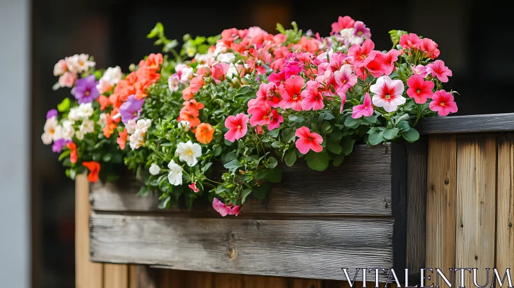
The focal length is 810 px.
Could you tell me how long the weathered wood plank at (292, 193) is in the real world? 0.50 m
How long is the petunia flower cluster, as best you can tell? 0.74 m
Please report the distance between the lens and the petunia flower cluster. 1.43 m
